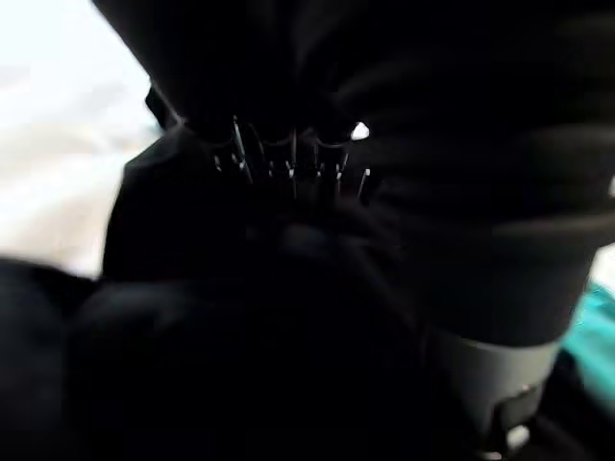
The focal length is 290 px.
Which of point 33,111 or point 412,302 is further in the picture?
point 33,111

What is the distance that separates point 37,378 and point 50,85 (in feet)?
0.532

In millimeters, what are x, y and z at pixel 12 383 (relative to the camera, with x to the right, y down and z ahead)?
(-80, 38, 75)

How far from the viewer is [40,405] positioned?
0.074 metres

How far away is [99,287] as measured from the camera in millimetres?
106

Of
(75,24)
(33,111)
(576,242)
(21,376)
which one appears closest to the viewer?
(576,242)

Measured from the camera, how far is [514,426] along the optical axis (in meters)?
0.074

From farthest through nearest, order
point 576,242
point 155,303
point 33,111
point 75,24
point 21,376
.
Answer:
point 75,24, point 33,111, point 155,303, point 21,376, point 576,242

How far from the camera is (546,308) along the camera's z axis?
57 millimetres

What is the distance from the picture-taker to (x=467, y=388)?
6.9 centimetres

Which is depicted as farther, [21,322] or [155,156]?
[155,156]

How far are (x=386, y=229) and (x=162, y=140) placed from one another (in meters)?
0.118

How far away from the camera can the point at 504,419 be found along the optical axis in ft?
0.235

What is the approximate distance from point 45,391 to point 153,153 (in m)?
0.095

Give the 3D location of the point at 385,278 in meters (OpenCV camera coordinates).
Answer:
(0.027, 0.014, 0.110)

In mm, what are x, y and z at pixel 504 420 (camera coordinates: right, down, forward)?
(47, 45, 72)

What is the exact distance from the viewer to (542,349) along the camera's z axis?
0.206 ft

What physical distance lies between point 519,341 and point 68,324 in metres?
0.125

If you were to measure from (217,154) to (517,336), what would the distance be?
0.327 ft

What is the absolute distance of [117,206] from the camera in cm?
12.3

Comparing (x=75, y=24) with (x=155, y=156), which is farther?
(x=75, y=24)

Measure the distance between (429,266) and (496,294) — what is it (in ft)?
0.043

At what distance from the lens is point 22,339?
8.2cm
